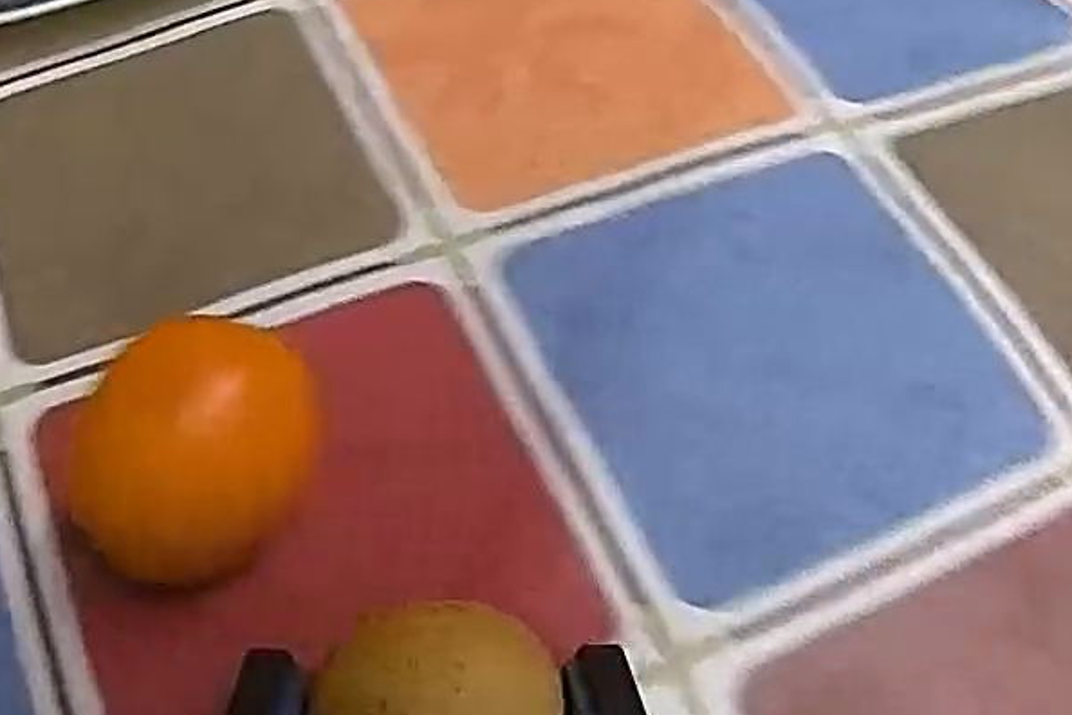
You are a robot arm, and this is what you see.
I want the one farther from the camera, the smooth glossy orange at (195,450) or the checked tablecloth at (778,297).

checked tablecloth

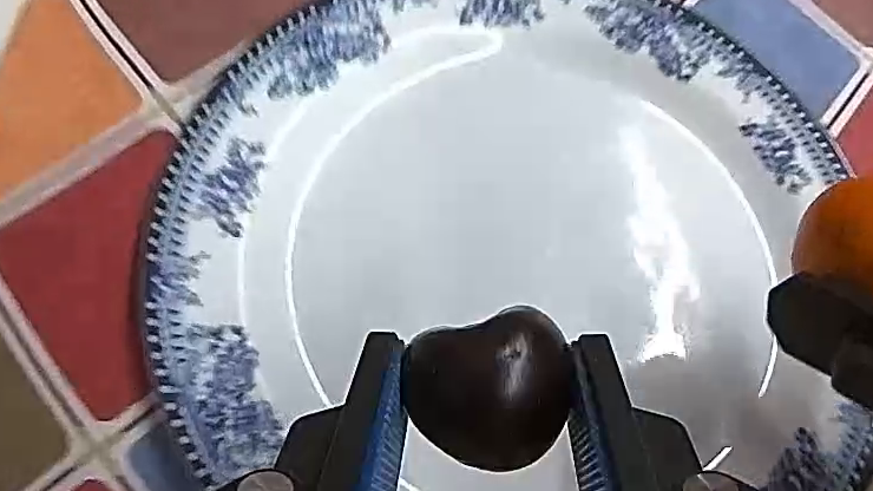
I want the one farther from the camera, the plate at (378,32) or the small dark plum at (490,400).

plate

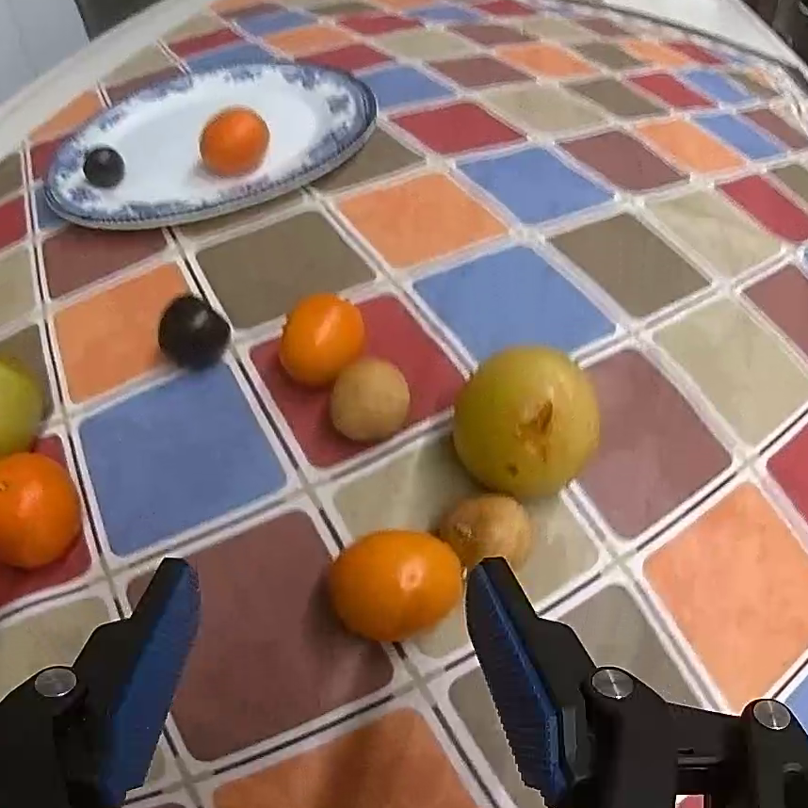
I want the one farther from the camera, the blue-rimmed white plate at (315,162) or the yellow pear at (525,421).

blue-rimmed white plate

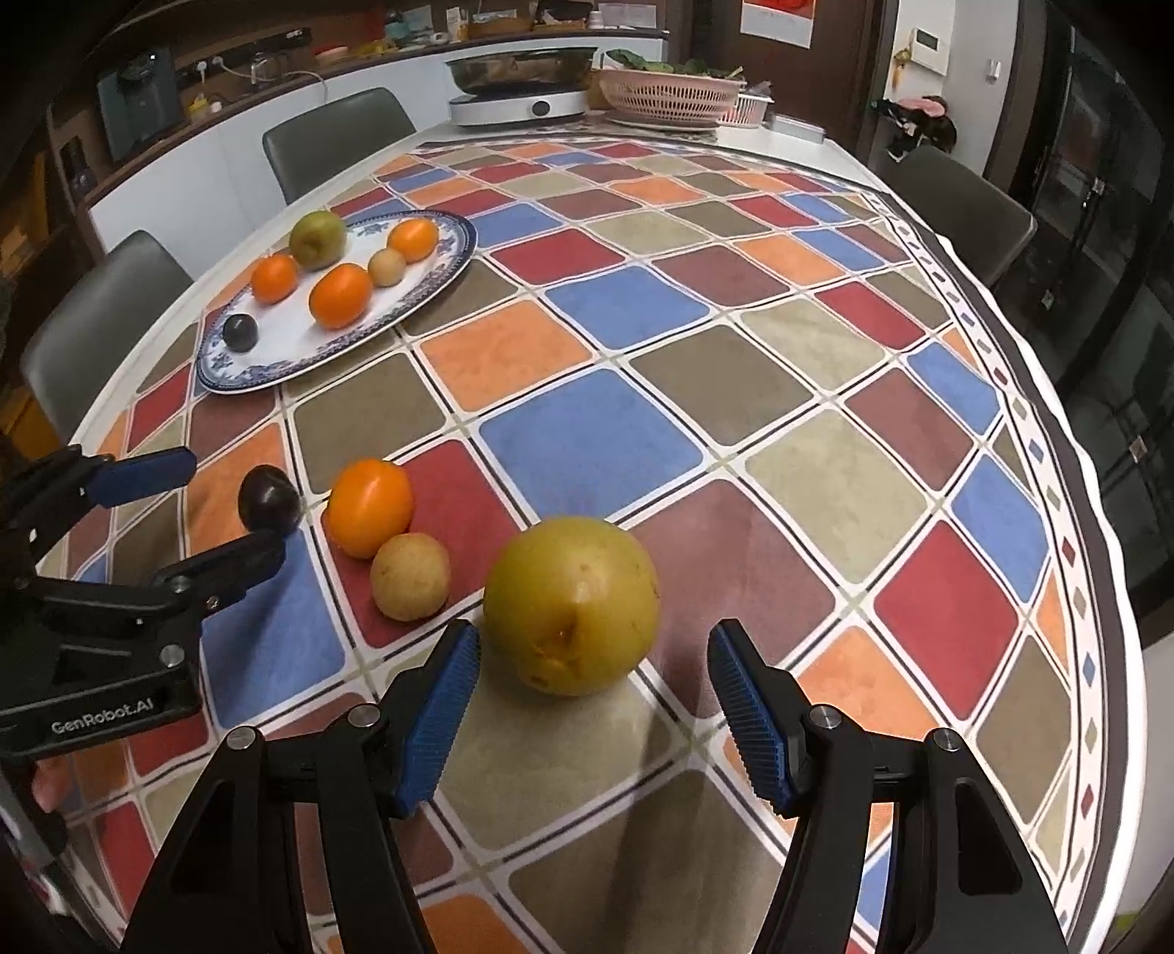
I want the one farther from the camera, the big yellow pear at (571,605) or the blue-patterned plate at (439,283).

blue-patterned plate

